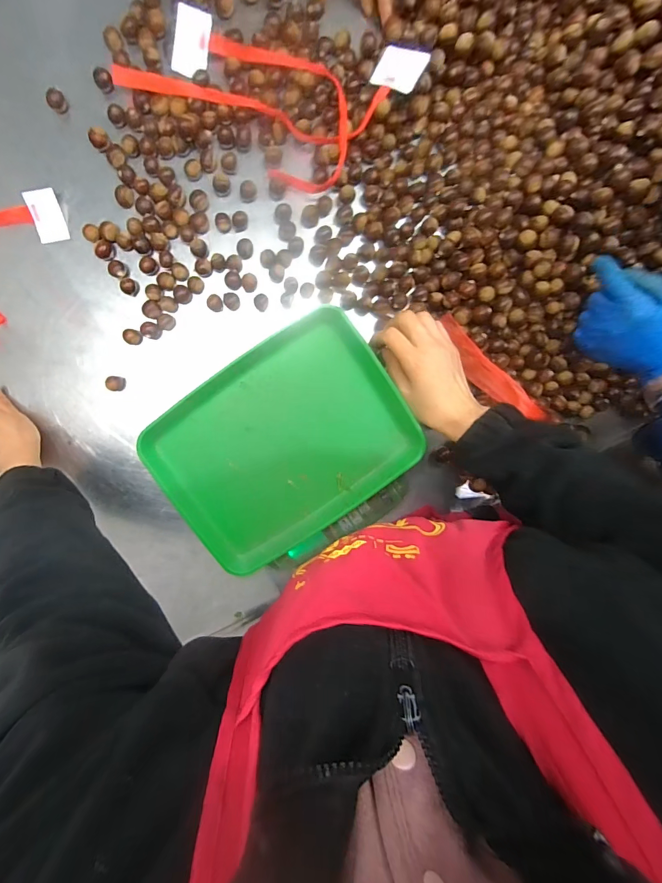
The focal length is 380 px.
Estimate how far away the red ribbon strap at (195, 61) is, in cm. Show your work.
Edge pixels: (172, 49), (345, 159)
Actual size ~ 26.3 cm
Size in pixels = sqrt((345 - 172)**2 + (159 - 49)**2) = 205 px
Depth = focal length * actual size / size in pixels = 380 * 26.3 / 205 = 48.8 cm
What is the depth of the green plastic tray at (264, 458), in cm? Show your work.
Edge pixels: (184, 522), (387, 374)
Actual size ~ 30.5 cm
Size in pixels = sqrt((387 - 184)**2 + (522 - 374)**2) = 251 px
Depth = focal length * actual size / size in pixels = 380 * 30.5 / 251 = 46.2 cm
